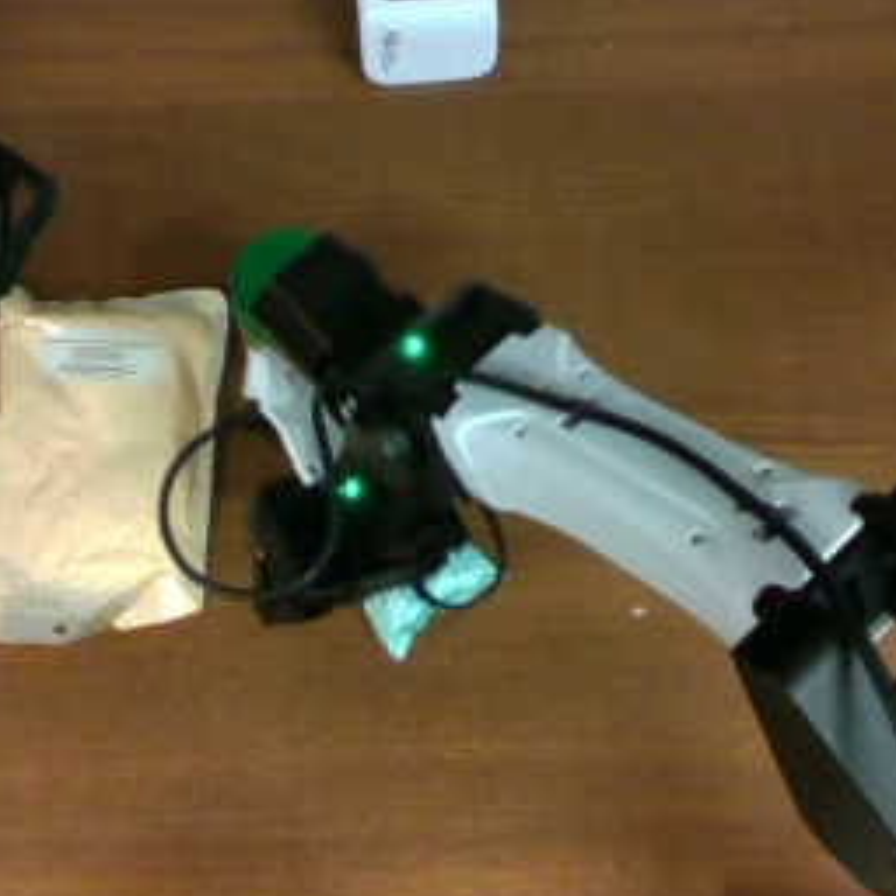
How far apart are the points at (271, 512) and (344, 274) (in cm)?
13.2
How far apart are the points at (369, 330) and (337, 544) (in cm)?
12.4
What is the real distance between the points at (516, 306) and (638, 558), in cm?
12.0
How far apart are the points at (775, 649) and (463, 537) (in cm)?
34.7
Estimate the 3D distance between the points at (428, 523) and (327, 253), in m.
0.138
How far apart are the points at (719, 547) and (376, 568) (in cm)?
28.9
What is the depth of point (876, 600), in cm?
51.9
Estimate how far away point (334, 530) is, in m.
0.772
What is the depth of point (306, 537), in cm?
77.3
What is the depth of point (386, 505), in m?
0.744
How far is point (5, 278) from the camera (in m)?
0.660
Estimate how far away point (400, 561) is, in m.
0.787
